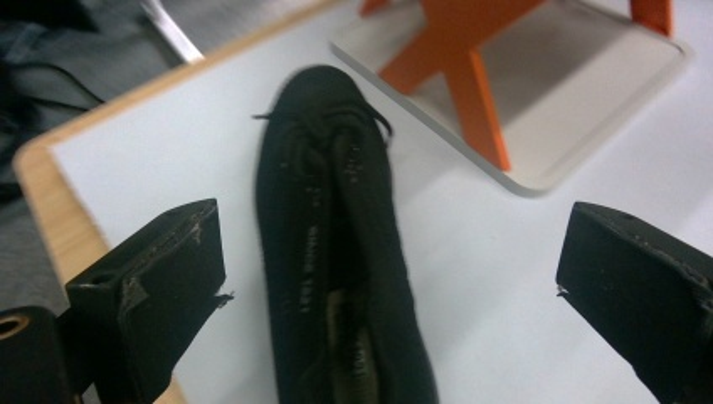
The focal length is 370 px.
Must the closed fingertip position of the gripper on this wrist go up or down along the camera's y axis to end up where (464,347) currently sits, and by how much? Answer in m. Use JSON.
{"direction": "down", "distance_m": 0.080}

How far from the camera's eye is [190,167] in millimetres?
303

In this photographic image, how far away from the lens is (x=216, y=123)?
1.072ft

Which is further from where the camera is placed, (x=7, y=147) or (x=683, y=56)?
(x=7, y=147)

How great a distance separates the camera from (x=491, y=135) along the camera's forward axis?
25.6cm

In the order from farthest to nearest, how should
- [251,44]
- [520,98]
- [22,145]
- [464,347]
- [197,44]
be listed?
[197,44]
[22,145]
[251,44]
[520,98]
[464,347]

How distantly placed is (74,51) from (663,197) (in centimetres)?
181.5

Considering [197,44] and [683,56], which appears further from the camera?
[197,44]

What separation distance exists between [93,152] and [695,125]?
20.06 inches

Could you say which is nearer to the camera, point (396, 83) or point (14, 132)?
point (396, 83)

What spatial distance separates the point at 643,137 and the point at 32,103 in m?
1.650

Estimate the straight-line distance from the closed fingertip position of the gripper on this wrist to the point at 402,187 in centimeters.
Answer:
17.0

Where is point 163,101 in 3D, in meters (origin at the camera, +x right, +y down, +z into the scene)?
(-0.184, -0.096, 0.346)

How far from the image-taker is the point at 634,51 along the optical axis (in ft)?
1.096

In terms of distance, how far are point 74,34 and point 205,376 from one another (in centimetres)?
177.4

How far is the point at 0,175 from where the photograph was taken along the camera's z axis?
3.641 feet

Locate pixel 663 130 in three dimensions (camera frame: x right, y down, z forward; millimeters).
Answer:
(251, -59, 296)

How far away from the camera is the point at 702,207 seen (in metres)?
0.258

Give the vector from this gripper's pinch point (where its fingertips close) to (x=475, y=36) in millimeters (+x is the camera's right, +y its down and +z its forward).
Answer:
(61, -107, 104)

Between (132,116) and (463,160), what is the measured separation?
30.2 centimetres

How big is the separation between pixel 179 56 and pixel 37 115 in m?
0.498

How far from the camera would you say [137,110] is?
1.122 feet

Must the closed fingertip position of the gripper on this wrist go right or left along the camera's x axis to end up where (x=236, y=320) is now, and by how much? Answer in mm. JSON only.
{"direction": "left", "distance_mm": 87}

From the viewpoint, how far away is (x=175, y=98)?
1.139 feet

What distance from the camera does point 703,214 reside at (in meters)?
0.256

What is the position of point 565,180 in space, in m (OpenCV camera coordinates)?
(0.159, -0.016, 0.276)

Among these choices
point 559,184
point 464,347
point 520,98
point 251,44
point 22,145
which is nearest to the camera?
point 464,347
